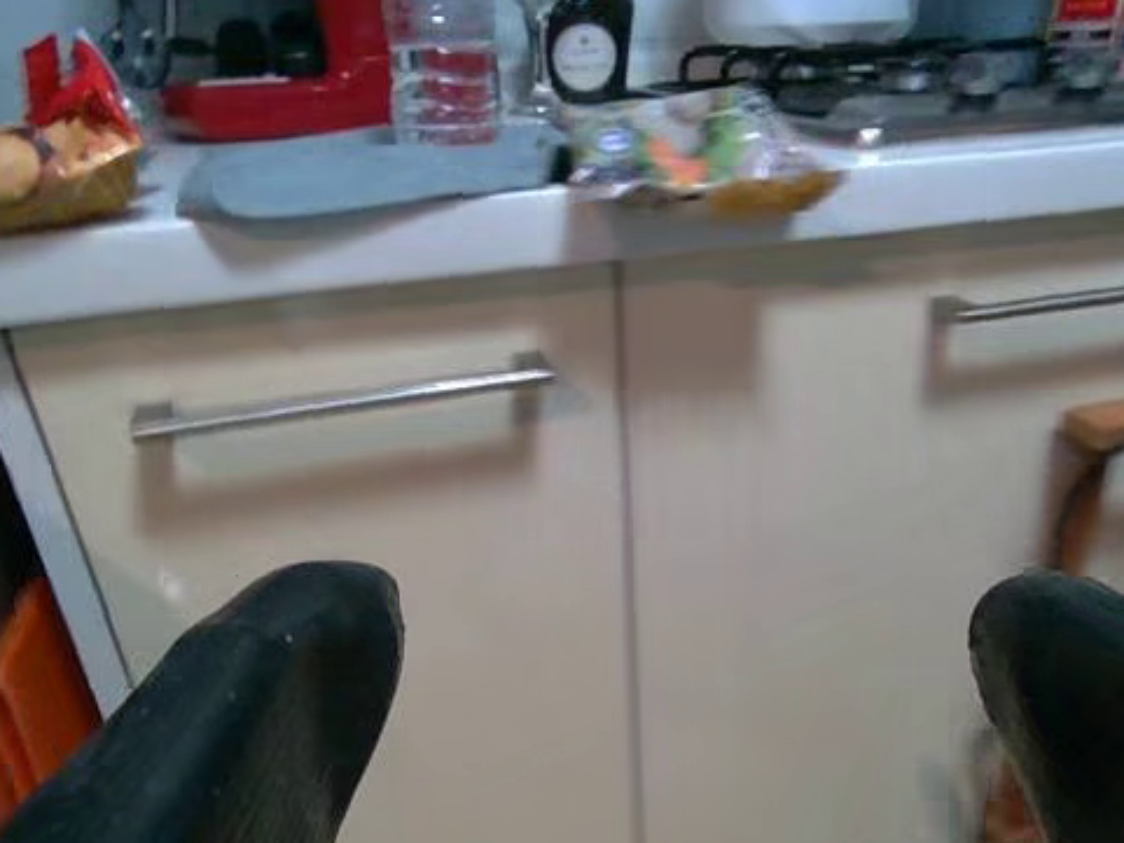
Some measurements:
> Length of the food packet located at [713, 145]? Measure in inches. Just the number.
4.1
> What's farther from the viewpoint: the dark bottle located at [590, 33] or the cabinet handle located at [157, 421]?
dark bottle
